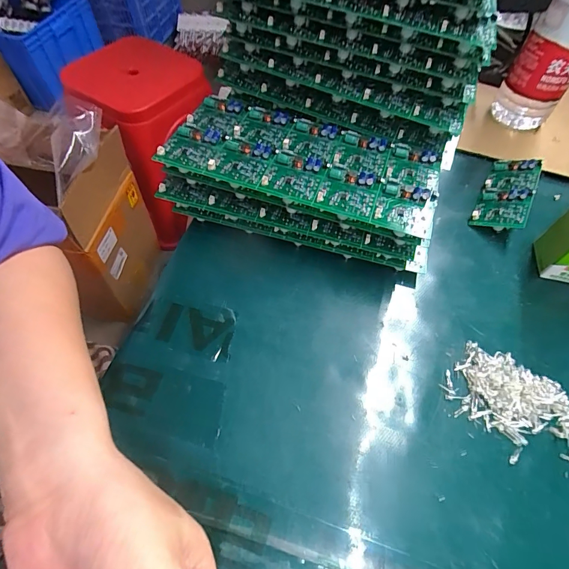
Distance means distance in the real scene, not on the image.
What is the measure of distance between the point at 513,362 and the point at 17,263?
14.72 inches

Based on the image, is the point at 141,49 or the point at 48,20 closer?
the point at 141,49

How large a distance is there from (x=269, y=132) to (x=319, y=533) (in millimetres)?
309

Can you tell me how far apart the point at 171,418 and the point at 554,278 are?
13.34 inches

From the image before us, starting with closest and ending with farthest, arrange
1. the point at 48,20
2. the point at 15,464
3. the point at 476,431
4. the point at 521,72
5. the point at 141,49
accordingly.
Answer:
the point at 15,464 → the point at 476,431 → the point at 521,72 → the point at 141,49 → the point at 48,20

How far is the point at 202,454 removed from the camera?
0.235 m

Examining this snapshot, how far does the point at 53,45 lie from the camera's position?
1297 mm

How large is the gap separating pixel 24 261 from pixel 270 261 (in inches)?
7.31

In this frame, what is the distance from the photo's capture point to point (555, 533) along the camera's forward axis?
22.3cm

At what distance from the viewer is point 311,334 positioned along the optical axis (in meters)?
0.282

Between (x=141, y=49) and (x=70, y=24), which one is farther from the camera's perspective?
(x=70, y=24)

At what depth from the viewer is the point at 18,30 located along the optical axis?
1251 mm

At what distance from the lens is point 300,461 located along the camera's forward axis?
0.235 metres

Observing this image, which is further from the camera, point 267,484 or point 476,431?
point 476,431

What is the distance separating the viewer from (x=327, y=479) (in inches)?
9.05

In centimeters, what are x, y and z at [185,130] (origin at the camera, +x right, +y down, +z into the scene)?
(-8.5, -13.3, 30.9)

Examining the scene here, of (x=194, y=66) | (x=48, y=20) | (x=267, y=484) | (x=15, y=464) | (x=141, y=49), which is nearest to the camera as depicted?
(x=15, y=464)

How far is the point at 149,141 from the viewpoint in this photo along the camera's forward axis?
0.906 meters

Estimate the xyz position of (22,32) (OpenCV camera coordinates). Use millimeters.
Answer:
(-913, -880, 1247)

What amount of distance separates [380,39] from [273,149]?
4.78 inches

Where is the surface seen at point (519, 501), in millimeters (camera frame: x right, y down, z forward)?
(152, 140, 232)

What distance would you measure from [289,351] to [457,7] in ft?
0.935

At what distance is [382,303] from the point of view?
0.977 feet
